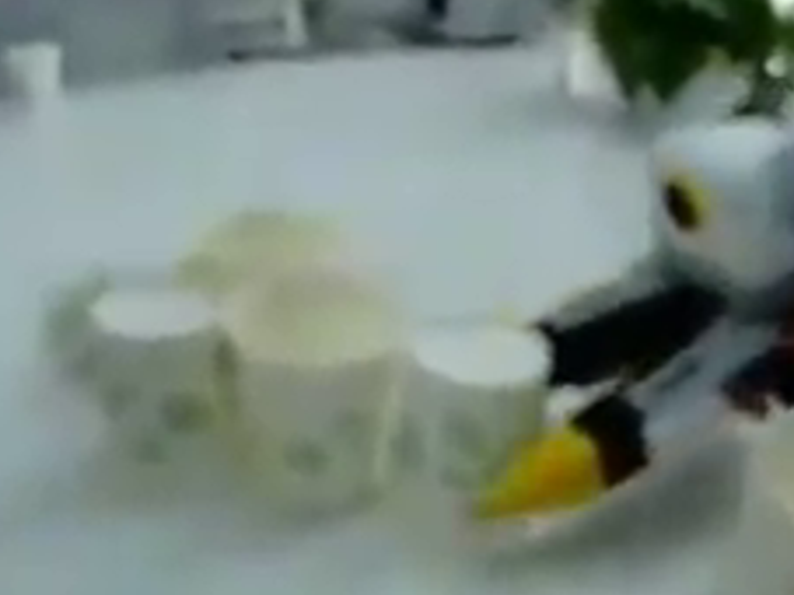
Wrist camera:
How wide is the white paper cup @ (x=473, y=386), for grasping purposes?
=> 5.3 cm or so.
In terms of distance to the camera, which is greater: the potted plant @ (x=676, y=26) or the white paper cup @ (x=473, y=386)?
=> The potted plant is the farther one.
